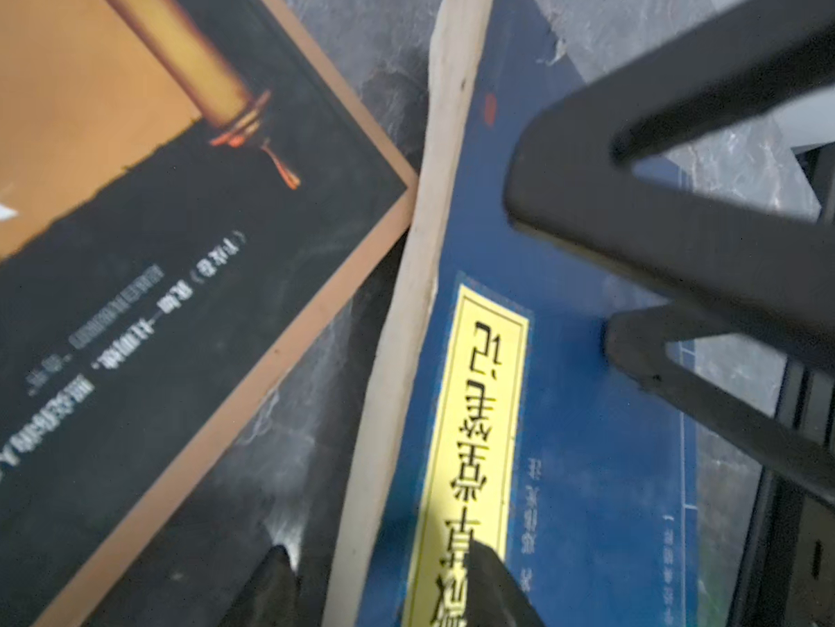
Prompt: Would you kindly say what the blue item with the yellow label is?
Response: It is a book with Chinese characters on its yellow label.

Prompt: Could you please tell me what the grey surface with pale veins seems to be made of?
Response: It seems to be made of marble or a marble-look material.

Prompt: For the brown book at pixel (7,310), what's the left/right correction for the gripper? No need to be exact.
Response: left 6 cm

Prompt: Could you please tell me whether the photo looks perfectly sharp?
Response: No, the photo looks somewhat blurry, and some of the smaller lettering is hard to read.

